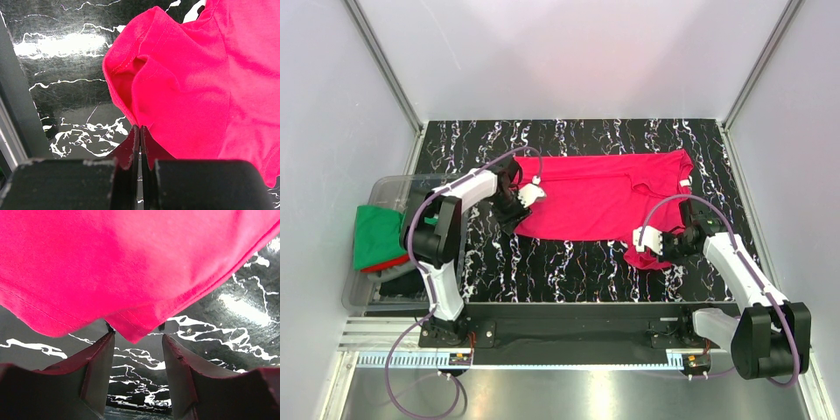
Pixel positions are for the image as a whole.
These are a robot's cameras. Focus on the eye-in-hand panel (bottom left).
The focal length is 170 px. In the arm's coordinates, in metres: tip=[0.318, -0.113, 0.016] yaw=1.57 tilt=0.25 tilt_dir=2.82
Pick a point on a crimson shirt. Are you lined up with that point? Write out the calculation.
Crimson shirt: at (131, 262)
Where the gripper would land: (138, 338)
Gap right in the picture ≈ -0.005 m
Gap up in the picture ≈ 0.068 m
Picture right, in the arm's axes = (cos(yaw), sin(yaw)) = (cos(1.57), sin(1.57)) = (0.001, 1.000)
Picture up, in the arm's axes = (-sin(yaw), cos(yaw)) = (-1.000, 0.001)
Move = gap right × picture right + gap up × picture up = -0.005 × (0.001, 1.000) + 0.068 × (-1.000, 0.001) = (-0.068, -0.005) m
Goal = tip + move = (0.318, -0.113) + (-0.068, -0.005) = (0.250, -0.118) m
Length of the move = √((-0.068)² + (-0.005)²) = 0.068 m
Lined up (within 0.02 m)? 0.068 ≥ 0.02, so no
